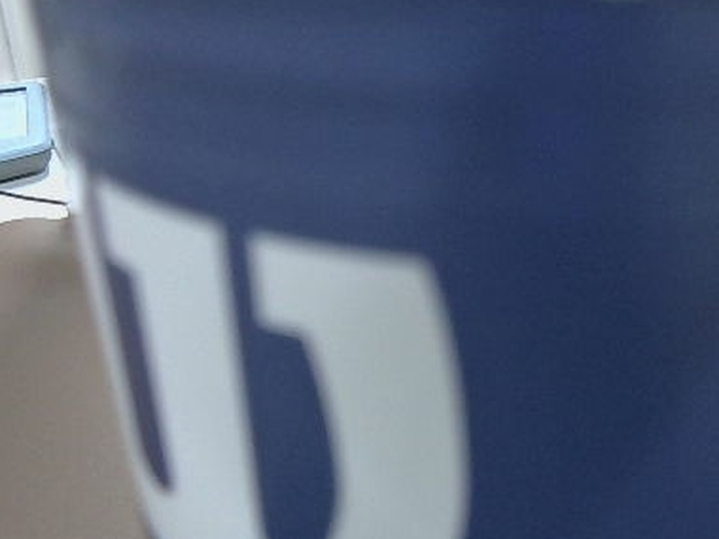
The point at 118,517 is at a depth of 314 millimetres.
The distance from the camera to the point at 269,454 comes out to 175 millimetres.
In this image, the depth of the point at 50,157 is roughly 863 millimetres.
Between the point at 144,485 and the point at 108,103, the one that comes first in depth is the point at 108,103.
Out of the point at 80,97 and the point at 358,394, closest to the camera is the point at 358,394.
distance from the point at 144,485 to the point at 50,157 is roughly 618 millimetres
